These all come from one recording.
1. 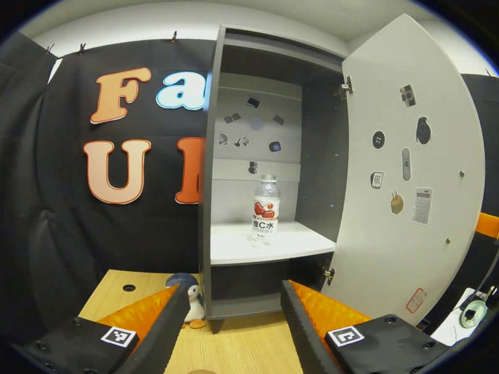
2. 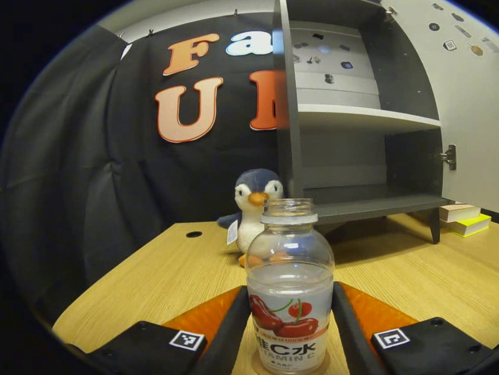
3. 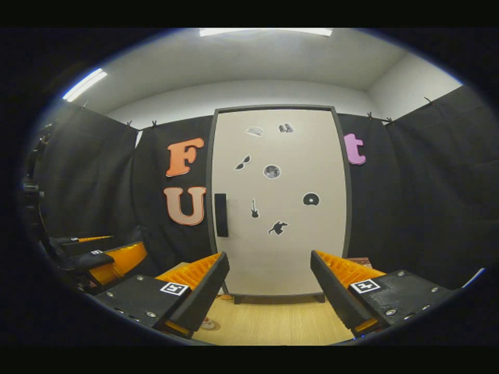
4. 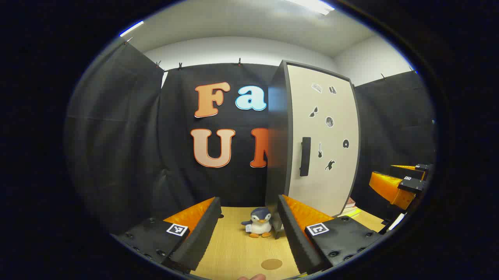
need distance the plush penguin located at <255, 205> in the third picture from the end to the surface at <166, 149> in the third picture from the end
approximately 62.0 centimeters
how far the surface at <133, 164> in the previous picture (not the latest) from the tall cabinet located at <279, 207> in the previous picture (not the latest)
approximately 132.8 centimeters
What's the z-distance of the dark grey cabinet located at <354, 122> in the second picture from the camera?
approximately 35.6 centimeters
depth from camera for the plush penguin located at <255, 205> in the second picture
approximately 38.9 centimeters
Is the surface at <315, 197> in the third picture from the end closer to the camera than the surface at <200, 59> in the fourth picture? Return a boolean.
true
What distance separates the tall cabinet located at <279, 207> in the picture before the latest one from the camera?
approximately 53.0 centimeters
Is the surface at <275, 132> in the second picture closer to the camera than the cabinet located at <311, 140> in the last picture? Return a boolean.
false
